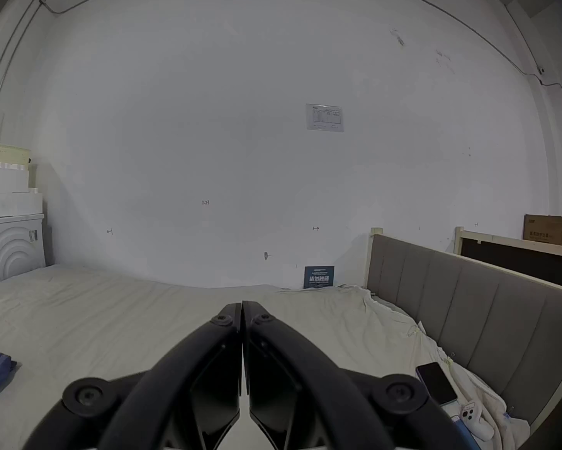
camera range gap the spot at pixel <402, 54> over the spot at pixel <57, 229> = 17.1 centimetres
camera range to the spot at pixel <364, 263> = 129.0 centimetres
measured depth of the spot at pixel <424, 184> = 129.9 centimetres
closest to lens, the spot at pixel <391, 250> or the spot at pixel <398, 127> = The spot at pixel <391, 250>
the spot at pixel <136, 88> z distance from camera = 101.1 centimetres
